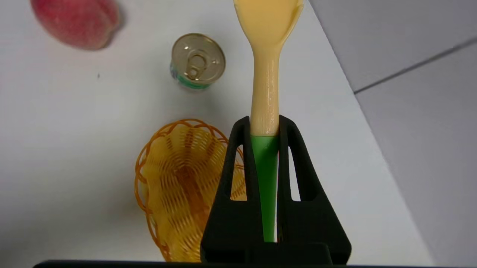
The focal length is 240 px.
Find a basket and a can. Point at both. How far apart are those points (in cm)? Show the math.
Basket: at (179, 186), depth ~ 27.1 cm
Can: at (197, 61), depth ~ 29.8 cm
Difference in the image plane ~ 14.9 cm
Depth difference = 29.8 - 27.1 = 2.7 cm
Total distance = sqrt(difference in the image plane**2 + depth difference**2) = sqrt(14.9**2 + 2.7**2) = 15.1 cm
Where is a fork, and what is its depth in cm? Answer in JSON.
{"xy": [265, 108], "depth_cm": 11.5}
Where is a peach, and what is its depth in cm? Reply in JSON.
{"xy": [76, 22], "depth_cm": 22.6}
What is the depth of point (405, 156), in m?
0.41
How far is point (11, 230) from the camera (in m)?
0.22
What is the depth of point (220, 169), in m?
0.28
